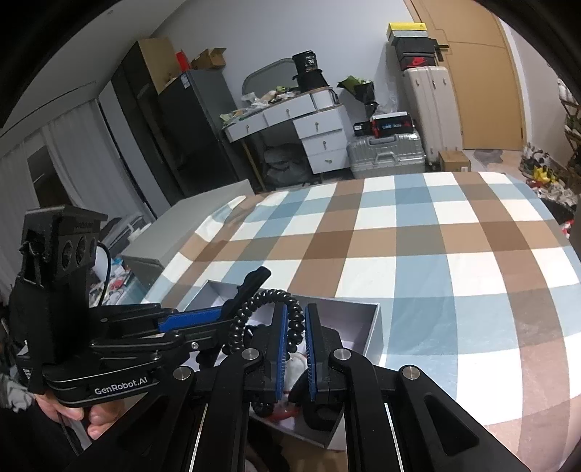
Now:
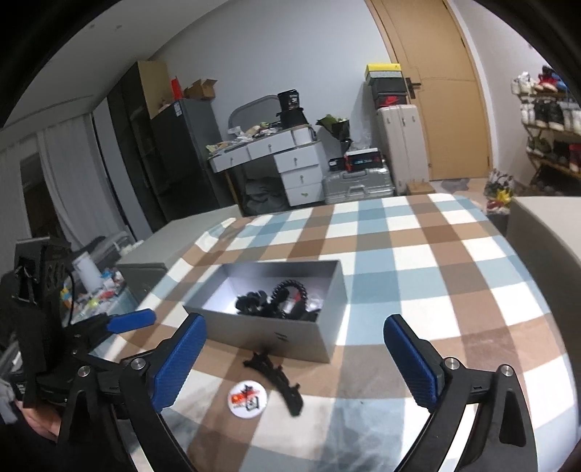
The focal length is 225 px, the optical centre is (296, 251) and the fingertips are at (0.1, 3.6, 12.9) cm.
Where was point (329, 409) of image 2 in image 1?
out of view
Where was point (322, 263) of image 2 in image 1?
[356, 305]
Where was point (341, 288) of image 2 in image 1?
[378, 337]
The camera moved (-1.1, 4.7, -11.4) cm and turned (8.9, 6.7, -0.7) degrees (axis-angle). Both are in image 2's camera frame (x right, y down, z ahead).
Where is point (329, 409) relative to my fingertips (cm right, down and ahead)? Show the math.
Same point in image 1: out of view, so can't triangulate
Estimated depth: about 16.1 cm
Right of the camera: about 2.9 cm
Down from the camera: about 13.8 cm
Offset = (right, down, depth) - fingertips = (2.9, 13.8, 16.1) - (0.1, 3.6, 12.9) = (2.8, 10.2, 3.2) cm
Between the fingers? no
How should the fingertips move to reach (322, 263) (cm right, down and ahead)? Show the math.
Same point in image 1: (356, 305)
Lens distortion: small
Without the rotation = (356, 305) rotated by (-8.9, -6.7, 0.7) degrees = (330, 343)
Parallax in y = 343 - 263 = 80 px
Pixels from centre = 343 - 251 = 92 px
Depth = (focal length * move down - pixels from centre * move ahead) / parallax = (225 * 4.7 - 92 * (-11.4)) / 80 = (1057.5 - (-1048.8)) / 80 = 2106.3 / 80 = 26.3 cm
Right of the camera: about 3.2 cm
Down from the camera: about 1.3 cm
Offset = (right, down, depth) - fingertips = (3.2, 1.3, 26.3) - (0.1, 3.6, 12.9) = (3.1, -2.3, 13.4) cm
Between the fingers? no
